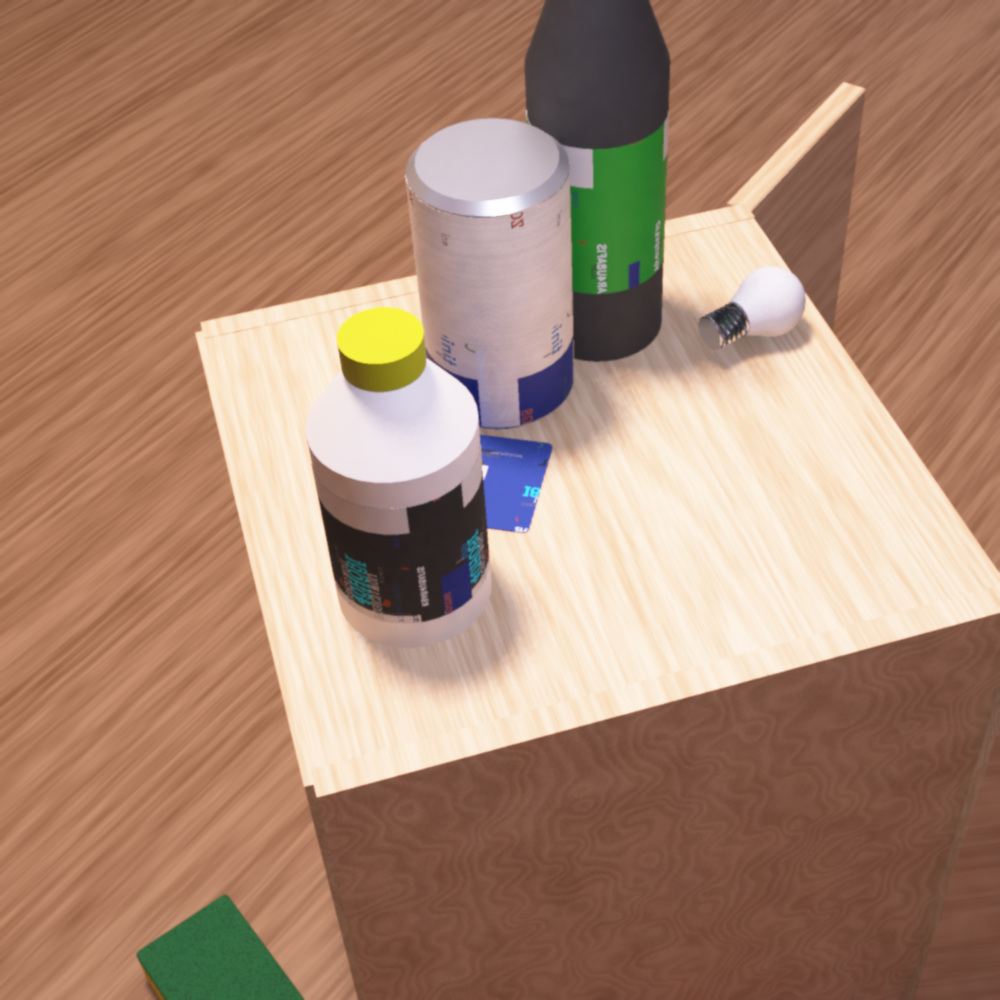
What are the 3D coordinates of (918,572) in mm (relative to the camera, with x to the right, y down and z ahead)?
(167, 29, 621)

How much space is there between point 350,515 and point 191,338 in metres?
1.017

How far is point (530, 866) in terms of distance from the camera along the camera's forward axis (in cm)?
63.7

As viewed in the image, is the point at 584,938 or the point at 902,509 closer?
the point at 902,509

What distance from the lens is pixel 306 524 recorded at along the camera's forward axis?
0.656 meters

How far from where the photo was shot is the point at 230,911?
105.5 cm

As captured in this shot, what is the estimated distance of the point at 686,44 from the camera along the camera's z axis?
1.866 meters

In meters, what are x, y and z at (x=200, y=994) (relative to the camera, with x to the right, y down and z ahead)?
(-0.195, 0.322, 1.014)

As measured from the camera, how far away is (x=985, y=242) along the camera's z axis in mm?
1574

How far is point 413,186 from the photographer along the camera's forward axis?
61.7cm

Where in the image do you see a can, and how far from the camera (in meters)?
[496,265], 0.620 meters

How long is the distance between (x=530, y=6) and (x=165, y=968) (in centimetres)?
133.1

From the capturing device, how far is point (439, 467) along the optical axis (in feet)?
1.785

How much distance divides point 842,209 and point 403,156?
0.899 metres

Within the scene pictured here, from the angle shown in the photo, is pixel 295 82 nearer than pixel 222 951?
No

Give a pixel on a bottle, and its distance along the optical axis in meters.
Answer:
(400, 486), 0.543 meters

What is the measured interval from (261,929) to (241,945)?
0.047 m

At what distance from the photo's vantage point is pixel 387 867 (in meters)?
0.607

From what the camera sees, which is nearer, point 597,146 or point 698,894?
point 597,146
